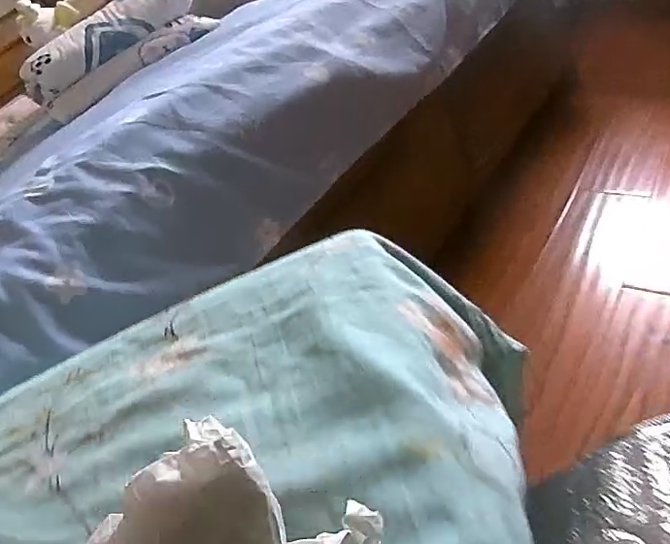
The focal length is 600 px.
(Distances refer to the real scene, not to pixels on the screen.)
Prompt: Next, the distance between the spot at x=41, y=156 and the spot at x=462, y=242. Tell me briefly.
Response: roughly 0.96m

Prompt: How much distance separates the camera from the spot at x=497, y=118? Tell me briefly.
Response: 1.25m from the camera.

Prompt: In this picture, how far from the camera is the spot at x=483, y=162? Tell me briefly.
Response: It's 1.21m away.

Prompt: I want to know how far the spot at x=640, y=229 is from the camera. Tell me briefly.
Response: Its depth is about 1.01m.

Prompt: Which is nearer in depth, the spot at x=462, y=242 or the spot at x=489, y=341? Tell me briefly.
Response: That's the spot at x=489, y=341.

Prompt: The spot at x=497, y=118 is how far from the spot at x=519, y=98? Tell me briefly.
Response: The distance is about 0.14m.

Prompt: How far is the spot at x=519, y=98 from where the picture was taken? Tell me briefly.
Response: Roughly 1.33m from the viewpoint.

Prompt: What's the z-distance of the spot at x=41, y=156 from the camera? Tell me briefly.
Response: I'd estimate 1.29m.

